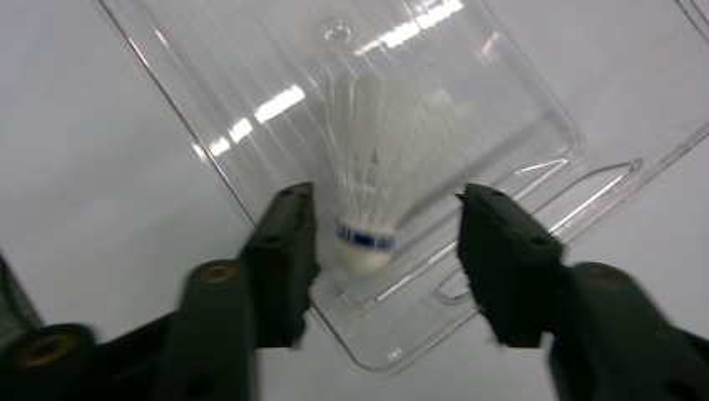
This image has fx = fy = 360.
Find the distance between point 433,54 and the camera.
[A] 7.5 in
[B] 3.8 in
A
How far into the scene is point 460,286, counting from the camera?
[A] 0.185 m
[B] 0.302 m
A
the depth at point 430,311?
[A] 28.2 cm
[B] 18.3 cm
B
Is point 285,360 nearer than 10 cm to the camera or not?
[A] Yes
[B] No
B
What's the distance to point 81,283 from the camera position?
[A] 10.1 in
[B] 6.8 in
B
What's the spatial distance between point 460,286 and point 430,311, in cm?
2.0 cm
